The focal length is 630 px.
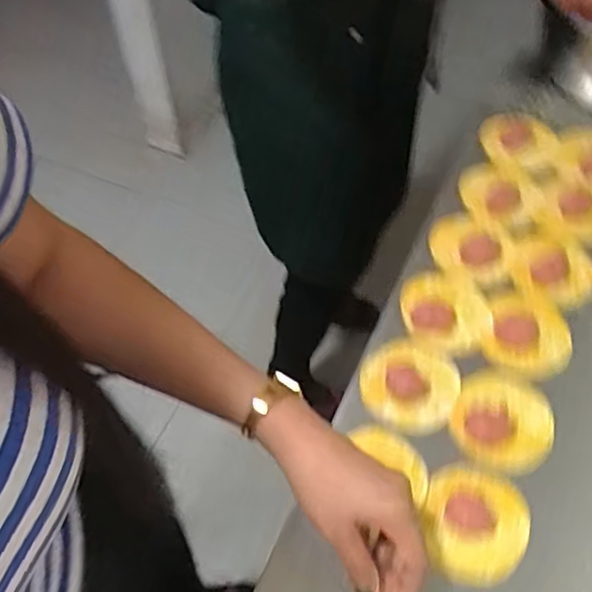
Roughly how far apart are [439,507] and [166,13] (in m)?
1.44

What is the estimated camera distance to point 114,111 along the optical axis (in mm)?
1869

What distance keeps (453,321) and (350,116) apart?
345 millimetres

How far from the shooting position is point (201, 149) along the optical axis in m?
1.74

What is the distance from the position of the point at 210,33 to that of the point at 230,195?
42.3 centimetres

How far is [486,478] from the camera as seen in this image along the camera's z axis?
1.670 feet

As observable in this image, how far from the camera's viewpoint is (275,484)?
118.0 cm

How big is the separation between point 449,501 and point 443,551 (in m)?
0.04

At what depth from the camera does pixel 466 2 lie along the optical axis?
1206 millimetres

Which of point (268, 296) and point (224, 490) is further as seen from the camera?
point (268, 296)

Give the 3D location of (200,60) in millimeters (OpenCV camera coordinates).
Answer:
(-239, -590, 1595)

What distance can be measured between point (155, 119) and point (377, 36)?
47.89 inches

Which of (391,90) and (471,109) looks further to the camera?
(471,109)

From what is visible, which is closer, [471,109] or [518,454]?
[518,454]

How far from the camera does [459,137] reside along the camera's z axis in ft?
3.33

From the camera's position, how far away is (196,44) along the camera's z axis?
1.57m

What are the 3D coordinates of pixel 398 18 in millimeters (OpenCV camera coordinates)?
(106, -287, 662)

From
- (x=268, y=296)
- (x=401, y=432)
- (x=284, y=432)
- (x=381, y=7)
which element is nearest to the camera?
(x=284, y=432)

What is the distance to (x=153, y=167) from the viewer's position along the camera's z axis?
6.018 feet

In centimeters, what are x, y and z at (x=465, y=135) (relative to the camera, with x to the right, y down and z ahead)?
(26.4, -25.0, 99.8)

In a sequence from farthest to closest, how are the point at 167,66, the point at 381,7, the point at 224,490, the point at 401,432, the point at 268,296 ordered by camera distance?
1. the point at 268,296
2. the point at 167,66
3. the point at 224,490
4. the point at 381,7
5. the point at 401,432

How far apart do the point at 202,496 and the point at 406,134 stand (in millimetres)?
760

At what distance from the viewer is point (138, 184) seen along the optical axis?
1.88 metres
